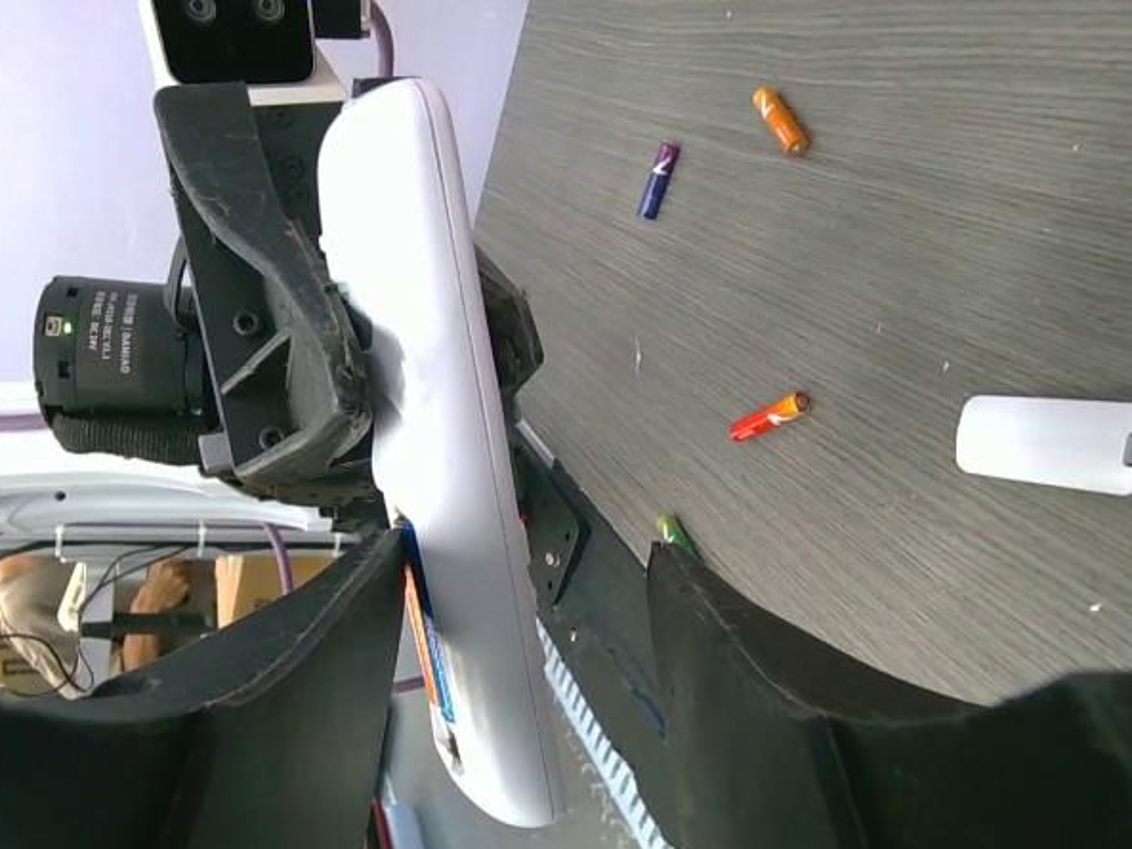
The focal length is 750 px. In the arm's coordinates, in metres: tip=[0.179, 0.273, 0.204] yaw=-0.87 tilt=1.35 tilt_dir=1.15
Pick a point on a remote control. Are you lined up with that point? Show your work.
Remote control: at (443, 460)
Spot straight below the gripper: (1057, 572)
Gap right in the image: about 0.018 m, ignoring height (the point only appears left of the landing spot because of the viewpoint)
Gap up in the image: about 0.012 m
Image right, in the arm's axes = (cos(yaw), sin(yaw)) = (cos(-0.87), sin(-0.87)) = (0.645, -0.764)
Image up, in the arm's axes = (-sin(yaw), cos(yaw)) = (0.764, 0.645)
Move = gap right * image right + gap up * image up = 0.018 * (0.645, -0.764) + 0.012 * (0.764, 0.645) = (0.021, -0.006) m
Goal = tip + move = (0.179, 0.273) + (0.021, -0.006) = (0.200, 0.267) m
Length of the move = sqrt(0.021^2 + (-0.006)^2) = 0.022 m
Lined up (within 0.02 m)? 0.022 >= 0.02, so no
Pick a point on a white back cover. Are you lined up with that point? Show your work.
White back cover: at (1052, 445)
Spot straight below the gripper: (1057, 572)
Gap right in the image: about 0.008 m
Gap up in the image: about 0.039 m
Image right, in the arm's axes = (cos(yaw), sin(yaw)) = (cos(-0.87), sin(-0.87)) = (0.645, -0.764)
Image up, in the arm's axes = (-sin(yaw), cos(yaw)) = (0.764, 0.645)
Move = gap right * image right + gap up * image up = 0.008 * (0.645, -0.764) + 0.039 * (0.764, 0.645) = (0.035, 0.019) m
Goal = tip + move = (0.179, 0.273) + (0.035, 0.019) = (0.214, 0.292) m
Length of the move = sqrt(0.035^2 + 0.019^2) = 0.040 m
Lined up (within 0.02 m)? 0.040 >= 0.02, so no
